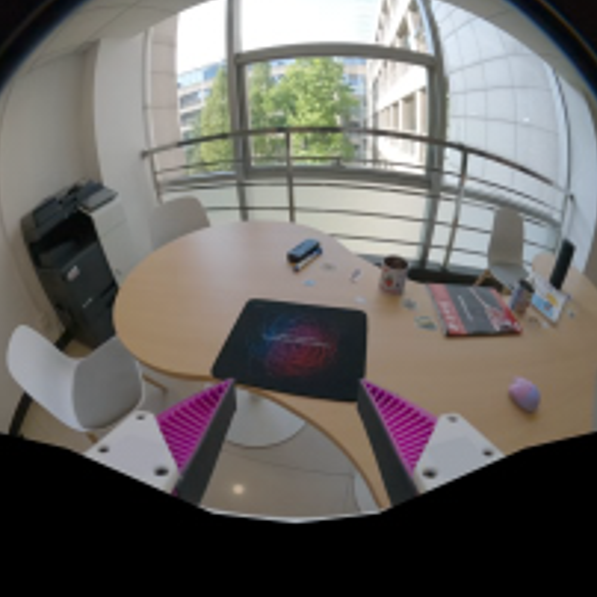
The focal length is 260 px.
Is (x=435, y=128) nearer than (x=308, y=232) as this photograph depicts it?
No

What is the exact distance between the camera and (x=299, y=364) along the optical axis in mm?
501

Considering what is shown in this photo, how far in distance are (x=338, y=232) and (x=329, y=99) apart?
1.07m

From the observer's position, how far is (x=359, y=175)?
1.73 metres

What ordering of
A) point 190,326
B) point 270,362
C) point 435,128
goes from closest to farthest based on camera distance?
point 270,362
point 190,326
point 435,128

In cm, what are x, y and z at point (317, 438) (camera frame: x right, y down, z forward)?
(9.1, 65.8, 108.4)

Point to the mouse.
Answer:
(524, 394)

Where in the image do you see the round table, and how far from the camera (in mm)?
[217,291], 707 mm

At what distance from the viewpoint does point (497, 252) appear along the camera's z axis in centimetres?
128.0

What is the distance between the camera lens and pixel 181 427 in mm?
98

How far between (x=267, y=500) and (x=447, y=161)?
2307mm

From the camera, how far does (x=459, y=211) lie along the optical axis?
160.5 centimetres

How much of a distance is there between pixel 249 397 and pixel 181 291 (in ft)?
2.48

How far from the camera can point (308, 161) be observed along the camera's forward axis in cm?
173.0

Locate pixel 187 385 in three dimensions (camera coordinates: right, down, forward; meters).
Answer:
(-0.639, 0.511, 1.345)

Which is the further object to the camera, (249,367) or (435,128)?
(435,128)

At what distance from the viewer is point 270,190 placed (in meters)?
1.95

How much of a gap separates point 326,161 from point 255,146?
572 millimetres

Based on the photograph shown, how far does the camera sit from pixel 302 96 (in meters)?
1.41
